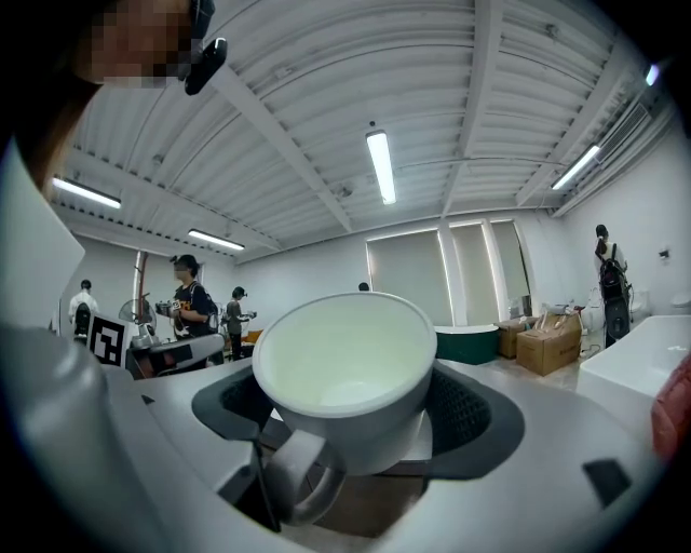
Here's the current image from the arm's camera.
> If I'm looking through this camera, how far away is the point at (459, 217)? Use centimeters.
Roughly 317.7 cm from the viewpoint.
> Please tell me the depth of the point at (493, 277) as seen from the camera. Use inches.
Somewhere near 112.9 in.
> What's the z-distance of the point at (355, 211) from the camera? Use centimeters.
Close to 325.7 cm.
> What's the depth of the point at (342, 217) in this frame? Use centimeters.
About 318.9 cm from the camera.
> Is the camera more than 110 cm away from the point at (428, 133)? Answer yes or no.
yes
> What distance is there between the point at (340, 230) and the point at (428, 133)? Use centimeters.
Straight line: 264.8 cm.
